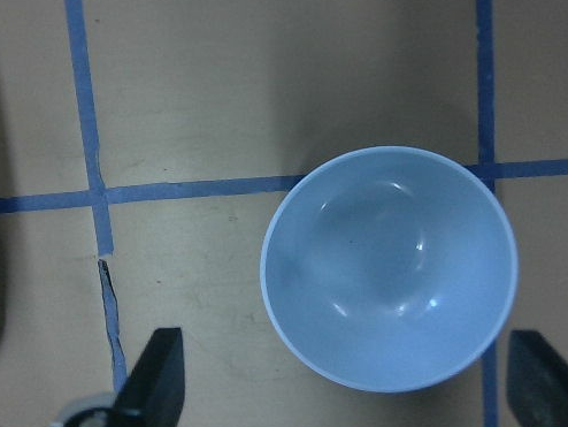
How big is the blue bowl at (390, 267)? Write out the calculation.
True size ≈ 13.4 cm
Edge pixels: (261, 269), (516, 269)
Apparent size = 516 - 261 = 255 px
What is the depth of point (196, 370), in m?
0.351
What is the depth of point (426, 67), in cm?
31.8
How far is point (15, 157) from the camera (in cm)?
32.8
